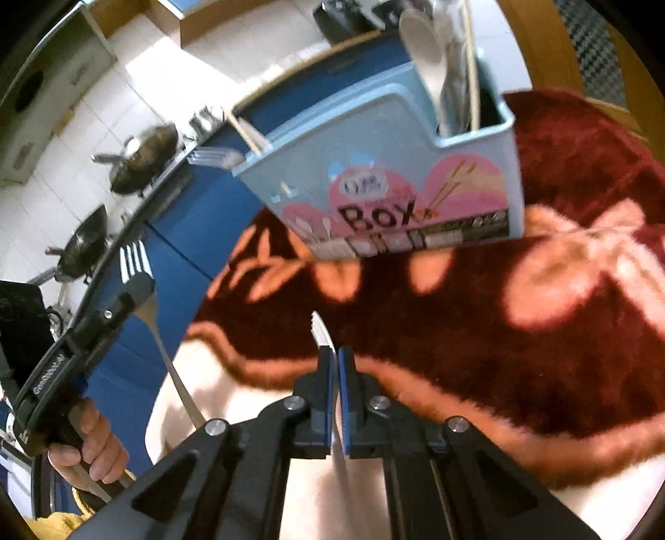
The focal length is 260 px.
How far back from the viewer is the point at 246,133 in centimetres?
18.4

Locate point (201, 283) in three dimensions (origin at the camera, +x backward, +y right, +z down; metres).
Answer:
(-0.680, -0.386, -0.016)

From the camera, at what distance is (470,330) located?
0.120 meters

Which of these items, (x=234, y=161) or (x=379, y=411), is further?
(x=234, y=161)

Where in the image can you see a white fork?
[322, 332]

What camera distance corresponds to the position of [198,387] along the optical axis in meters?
0.228

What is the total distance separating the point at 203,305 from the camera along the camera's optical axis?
333mm

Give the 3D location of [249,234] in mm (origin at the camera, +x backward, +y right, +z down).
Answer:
(-382, -132, -85)

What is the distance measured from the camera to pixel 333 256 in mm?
222

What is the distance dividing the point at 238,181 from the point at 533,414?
0.727m

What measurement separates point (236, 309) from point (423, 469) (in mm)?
253

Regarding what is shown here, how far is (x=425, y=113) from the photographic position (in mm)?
138

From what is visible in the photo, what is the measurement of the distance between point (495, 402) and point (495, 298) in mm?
57

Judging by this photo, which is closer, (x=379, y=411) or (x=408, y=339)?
(x=379, y=411)

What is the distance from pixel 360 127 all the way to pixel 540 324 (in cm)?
13.5

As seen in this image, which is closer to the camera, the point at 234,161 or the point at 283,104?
the point at 234,161

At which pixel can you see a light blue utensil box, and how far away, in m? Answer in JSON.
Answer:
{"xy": [391, 183], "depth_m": 0.135}

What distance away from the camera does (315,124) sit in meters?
0.115

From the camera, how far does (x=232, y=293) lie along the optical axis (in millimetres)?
296
